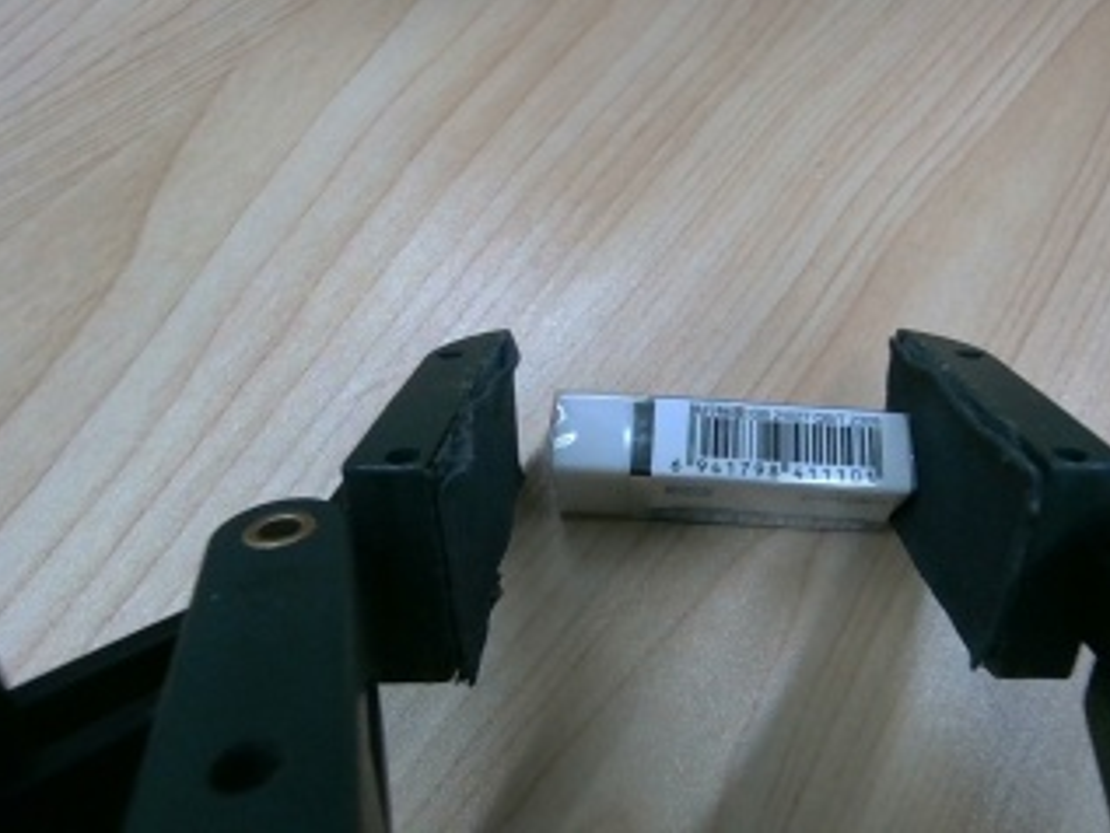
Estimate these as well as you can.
Length of the barcoded eraser? No need to be exact.

4 cm

camera to the barcoded eraser distance pls
No need to be exact.

9 cm

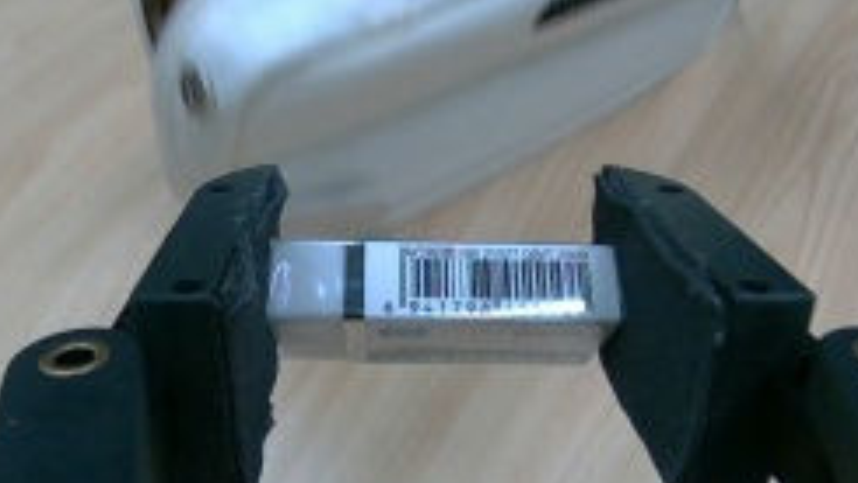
camera to the barcode label distance pls
No need to be exact.

9 cm

